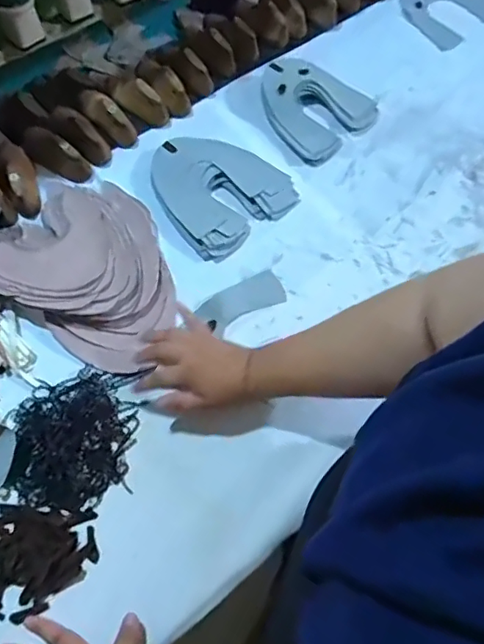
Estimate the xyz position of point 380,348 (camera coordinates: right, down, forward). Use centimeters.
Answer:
(12.7, 2.4, 51.8)

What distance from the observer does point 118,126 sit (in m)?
0.805

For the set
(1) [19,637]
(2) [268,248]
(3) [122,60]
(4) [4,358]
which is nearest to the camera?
(1) [19,637]

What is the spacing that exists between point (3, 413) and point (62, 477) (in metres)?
0.121

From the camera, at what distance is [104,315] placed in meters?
0.690

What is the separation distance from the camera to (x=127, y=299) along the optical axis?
0.688 metres

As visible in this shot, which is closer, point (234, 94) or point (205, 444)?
point (205, 444)

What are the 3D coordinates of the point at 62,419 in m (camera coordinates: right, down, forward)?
(-0.213, 0.114, 0.627)

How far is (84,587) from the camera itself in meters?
0.575

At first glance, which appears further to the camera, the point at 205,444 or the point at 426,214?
the point at 426,214

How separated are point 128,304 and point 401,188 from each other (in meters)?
0.453

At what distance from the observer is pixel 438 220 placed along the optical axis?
806 mm

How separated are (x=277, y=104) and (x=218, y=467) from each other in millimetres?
560

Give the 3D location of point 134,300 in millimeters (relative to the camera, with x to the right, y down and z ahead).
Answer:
(-141, -29, 691)

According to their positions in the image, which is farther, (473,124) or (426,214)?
(473,124)

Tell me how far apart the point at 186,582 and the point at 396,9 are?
985 mm

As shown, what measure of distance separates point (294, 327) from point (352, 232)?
18.1cm

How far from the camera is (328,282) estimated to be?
74.8 centimetres

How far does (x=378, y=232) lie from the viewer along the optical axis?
794 mm

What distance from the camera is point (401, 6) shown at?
0.980 metres

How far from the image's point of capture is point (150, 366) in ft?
2.207

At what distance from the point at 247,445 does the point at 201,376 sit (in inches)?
4.18

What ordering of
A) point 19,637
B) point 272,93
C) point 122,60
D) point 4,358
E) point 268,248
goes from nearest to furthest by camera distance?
point 19,637
point 4,358
point 268,248
point 272,93
point 122,60
